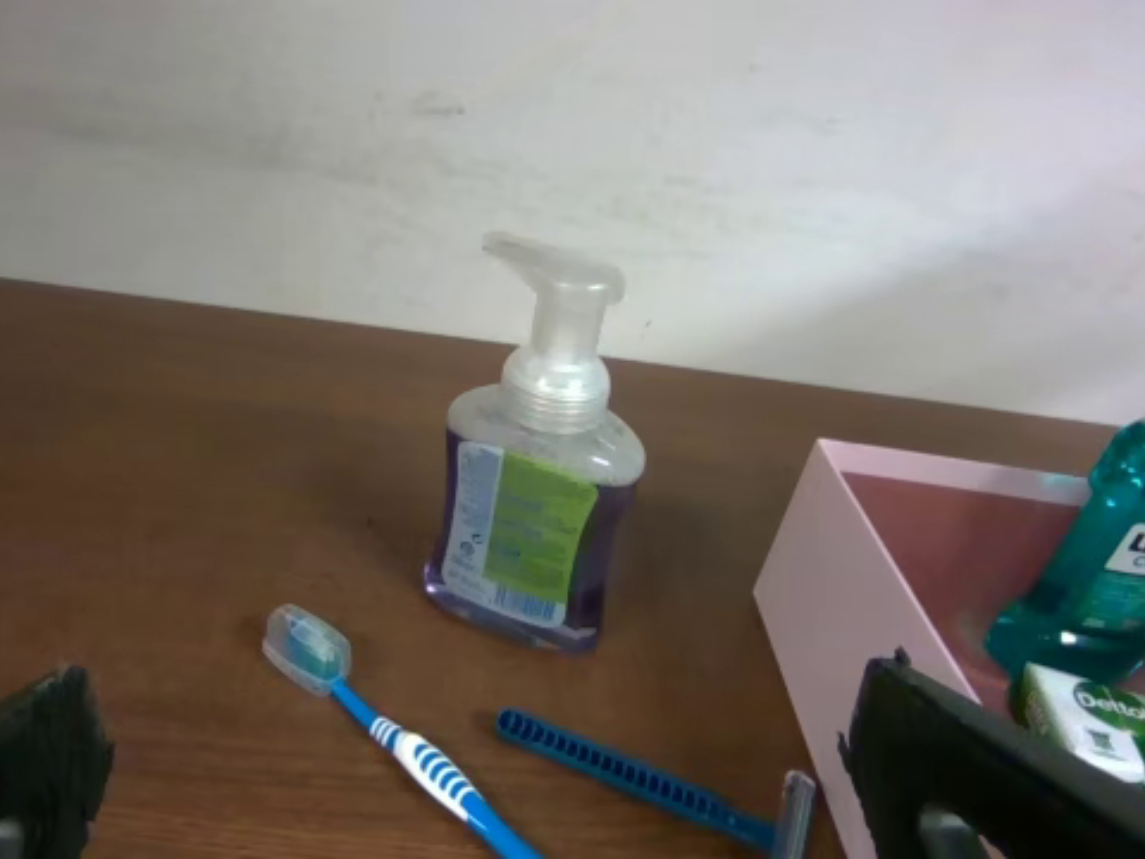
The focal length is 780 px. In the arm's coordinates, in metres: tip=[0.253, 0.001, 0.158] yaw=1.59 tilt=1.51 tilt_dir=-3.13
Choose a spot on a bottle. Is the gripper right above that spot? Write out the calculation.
Bottle: pixel (542, 452)
Where the gripper would land: below the image
Error right in the image ~ 0.034 m
Error up in the image ~ 0.191 m
Image right, in the arm's axes = (cos(yaw), sin(yaw)) = (cos(1.59), sin(1.59)) = (-0.019, 1.000)
Image up, in the arm's axes = (-sin(yaw), cos(yaw)) = (-1.000, -0.019)
Move = error right * image right + error up * image up = 0.034 * (-0.019, 1.000) + 0.191 * (-1.000, -0.019) = (-0.192, 0.030) m
Target = tip + move = (0.253, 0.001) + (-0.192, 0.030) = (0.061, 0.031) m
Length of the move = sqrt((-0.192)**2 + 0.030**2) = 0.194 m
Lined up (within 0.02 m)? 0.194 >= 0.02, so no
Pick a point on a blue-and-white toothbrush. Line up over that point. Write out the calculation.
Blue-and-white toothbrush: pixel (304, 643)
Where the gripper would land: below the image
Error right in the image ~ -0.050 m
Error up in the image ~ 0.160 m
Image right, in the arm's axes = (cos(yaw), sin(yaw)) = (cos(1.59), sin(1.59)) = (-0.019, 1.000)
Image up, in the arm's axes = (-sin(yaw), cos(yaw)) = (-1.000, -0.019)
Move = error right * image right + error up * image up = -0.050 * (-0.019, 1.000) + 0.160 * (-1.000, -0.019) = (-0.159, -0.053) m
Target = tip + move = (0.253, 0.001) + (-0.159, -0.053) = (0.094, -0.052) m
Length of the move = sqrt((-0.159)**2 + (-0.053)**2) = 0.168 m
Lined up to begin with (within 0.02 m)? 0.168 >= 0.02, so no
